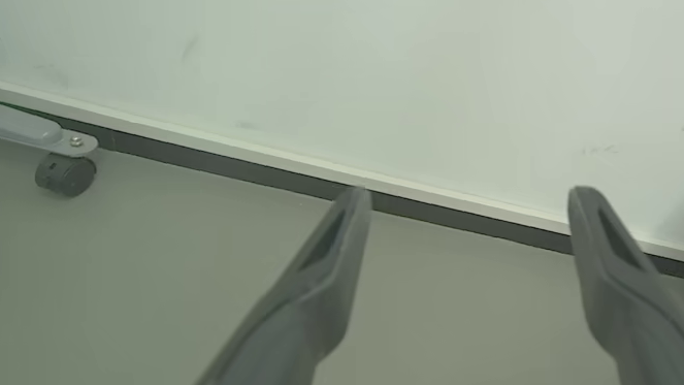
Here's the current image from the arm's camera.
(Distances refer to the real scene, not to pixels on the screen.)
<question>Checking: how far is pixel (551, 281) from pixel (520, 62)? Roughly is fine. Write numbers in words.</question>
<answer>Three hundred fifty-three millimetres.</answer>
<question>Now find how far pixel (391, 346) is from pixel (530, 8). Roughly is fine. Write numbers in words.</question>
<answer>Four hundred forty-eight millimetres.</answer>
<question>Out of pixel (665, 35) and pixel (551, 281), which is closer in?</question>
<answer>Pixel (665, 35).</answer>
<question>Estimate the true distance between pixel (665, 35) and pixel (488, 246). Roughly is fine. Write numbers in words.</question>
<answer>Four hundred three millimetres.</answer>
<question>Give me the depth of pixel (391, 346). Roughly is fine. Write numbers in words.</question>
<answer>Six hundred thirty-seven millimetres.</answer>
<question>Tell me the distance from the viewpoint to pixel (479, 98). Roughly is fine. Write numbers in words.</question>
<answer>Six hundred forty-six millimetres.</answer>
